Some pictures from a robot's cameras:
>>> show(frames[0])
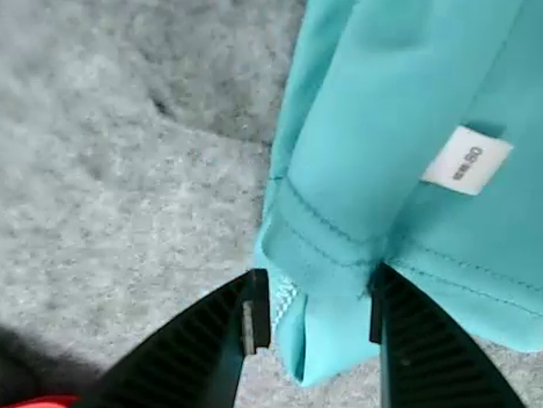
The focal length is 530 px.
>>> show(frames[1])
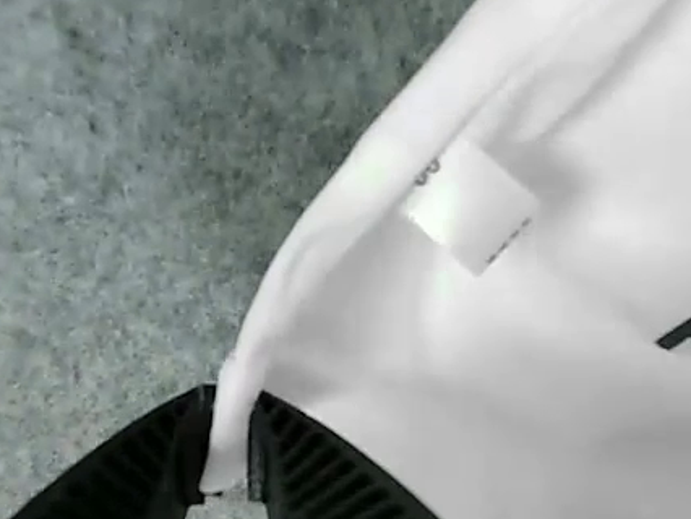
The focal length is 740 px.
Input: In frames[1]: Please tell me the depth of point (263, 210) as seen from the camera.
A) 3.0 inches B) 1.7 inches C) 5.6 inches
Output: C
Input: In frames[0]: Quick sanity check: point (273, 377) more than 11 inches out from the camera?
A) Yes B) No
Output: B
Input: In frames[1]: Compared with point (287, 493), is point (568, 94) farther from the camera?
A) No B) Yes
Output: B
